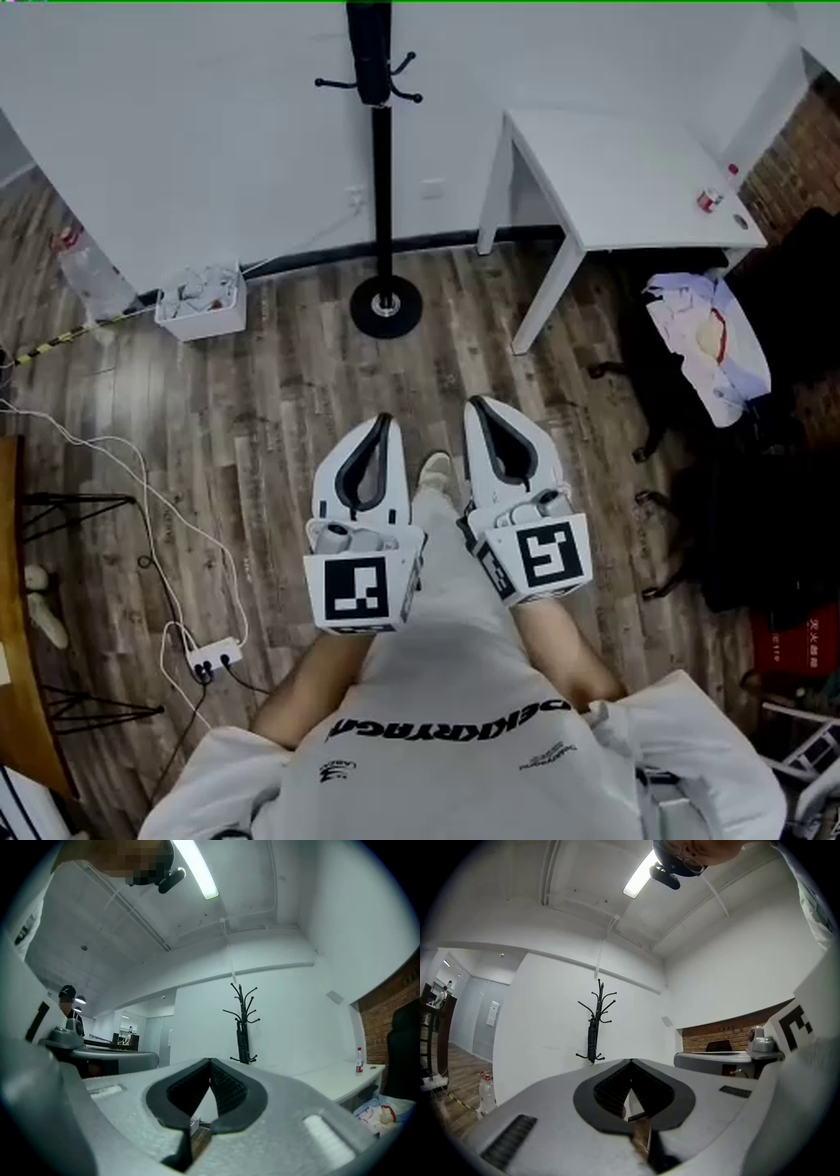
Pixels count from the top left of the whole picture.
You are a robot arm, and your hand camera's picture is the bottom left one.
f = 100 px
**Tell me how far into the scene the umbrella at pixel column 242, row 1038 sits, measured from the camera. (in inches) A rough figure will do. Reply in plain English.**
Seen from the camera, the umbrella at pixel column 242, row 1038 lies at a depth of 31 inches.

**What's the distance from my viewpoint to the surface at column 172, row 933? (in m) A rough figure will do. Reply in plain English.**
Relative to the camera, the surface at column 172, row 933 sits at a depth of 2.08 meters.

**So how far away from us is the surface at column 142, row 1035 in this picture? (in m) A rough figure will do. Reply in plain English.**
The range from the camera to the surface at column 142, row 1035 is 4.35 meters.

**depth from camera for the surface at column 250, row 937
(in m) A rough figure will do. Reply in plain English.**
The surface at column 250, row 937 lies at roughly 1.65 meters from the camera.

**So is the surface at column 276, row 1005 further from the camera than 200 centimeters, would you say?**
No

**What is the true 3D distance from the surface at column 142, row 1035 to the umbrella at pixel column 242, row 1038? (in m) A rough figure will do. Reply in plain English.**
Measured point to point, the surface at column 142, row 1035 and the umbrella at pixel column 242, row 1038 are 5.28 meters apart.

